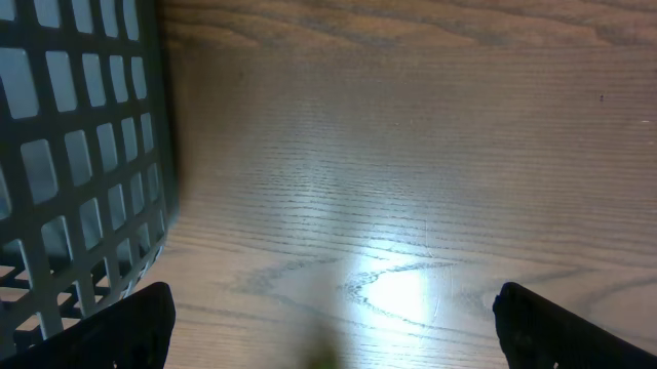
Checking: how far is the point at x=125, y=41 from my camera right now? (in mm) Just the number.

198

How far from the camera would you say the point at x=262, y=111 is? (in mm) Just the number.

270

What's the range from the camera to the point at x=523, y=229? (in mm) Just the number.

284

